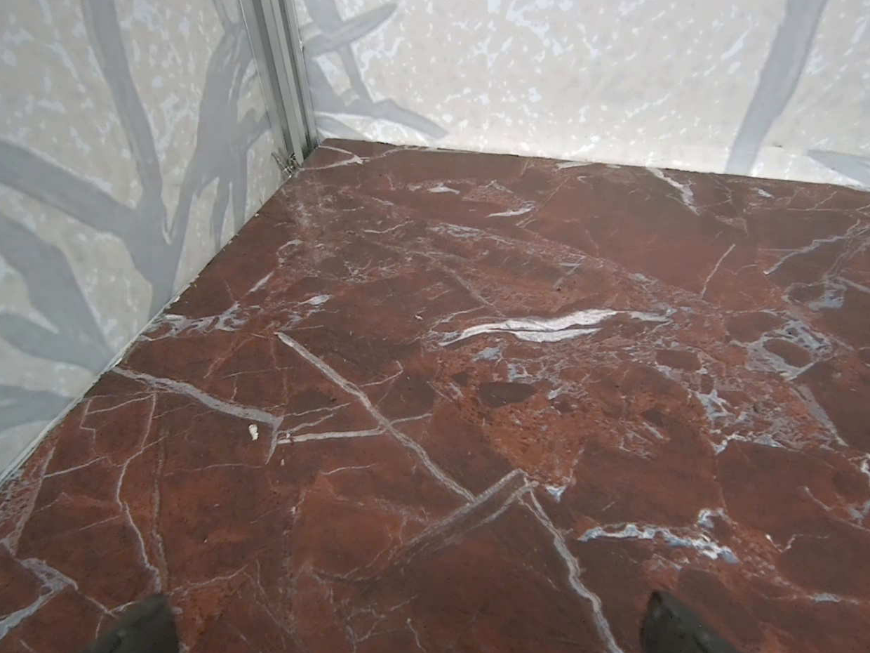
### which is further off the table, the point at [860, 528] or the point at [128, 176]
the point at [128, 176]

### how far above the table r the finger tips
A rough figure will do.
approx. 79 millimetres

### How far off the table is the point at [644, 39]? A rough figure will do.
approx. 70 millimetres

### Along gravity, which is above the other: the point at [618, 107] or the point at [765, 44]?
the point at [765, 44]

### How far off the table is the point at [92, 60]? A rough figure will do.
approx. 102 millimetres

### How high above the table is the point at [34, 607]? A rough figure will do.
approx. 0 millimetres

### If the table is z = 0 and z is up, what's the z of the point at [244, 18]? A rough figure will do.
approx. 86 millimetres

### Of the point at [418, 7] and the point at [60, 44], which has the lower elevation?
the point at [418, 7]

